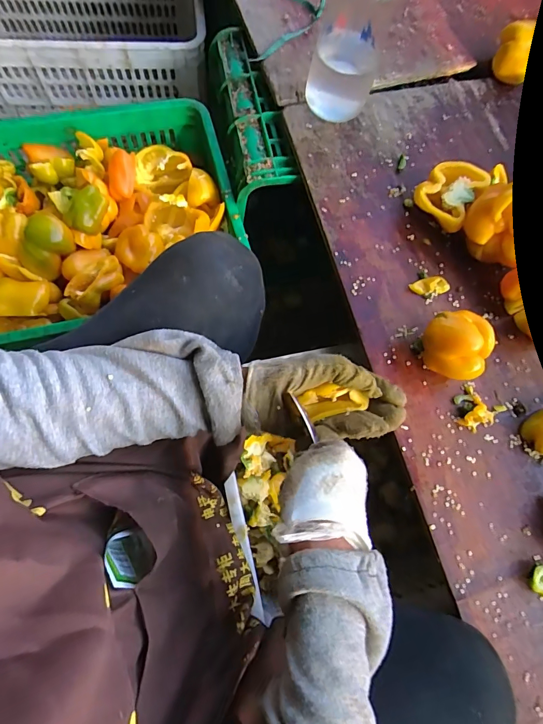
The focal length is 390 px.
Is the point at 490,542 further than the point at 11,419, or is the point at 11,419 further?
the point at 490,542

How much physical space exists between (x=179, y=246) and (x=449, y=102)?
20.83 inches

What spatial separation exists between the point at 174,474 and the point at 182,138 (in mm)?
598

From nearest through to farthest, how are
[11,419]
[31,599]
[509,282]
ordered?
[31,599] < [11,419] < [509,282]

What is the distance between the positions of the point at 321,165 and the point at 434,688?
24.55 inches

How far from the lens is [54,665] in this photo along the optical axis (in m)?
0.183

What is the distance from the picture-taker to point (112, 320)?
1.238ft

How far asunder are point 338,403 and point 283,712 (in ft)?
0.784

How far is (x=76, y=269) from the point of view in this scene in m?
0.568

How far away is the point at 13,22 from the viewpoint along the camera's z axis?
2.906 feet

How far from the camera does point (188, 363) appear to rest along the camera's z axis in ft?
1.188

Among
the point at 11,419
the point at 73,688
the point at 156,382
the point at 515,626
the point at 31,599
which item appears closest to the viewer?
the point at 73,688

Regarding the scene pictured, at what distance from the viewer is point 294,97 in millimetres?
597

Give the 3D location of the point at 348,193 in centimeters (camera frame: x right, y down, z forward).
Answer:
(11.2, -24.3, 56.4)

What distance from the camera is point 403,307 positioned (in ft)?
1.720

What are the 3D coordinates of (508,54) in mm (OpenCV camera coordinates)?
(366, -475, 602)

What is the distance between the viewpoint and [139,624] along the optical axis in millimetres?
288

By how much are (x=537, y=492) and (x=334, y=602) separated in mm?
358

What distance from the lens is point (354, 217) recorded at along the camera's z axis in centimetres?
55.4

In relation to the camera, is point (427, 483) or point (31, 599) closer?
point (31, 599)

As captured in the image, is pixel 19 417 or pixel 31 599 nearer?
pixel 31 599

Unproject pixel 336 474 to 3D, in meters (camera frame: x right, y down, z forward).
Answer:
(0.051, 0.089, 0.309)

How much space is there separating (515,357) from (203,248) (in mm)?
432
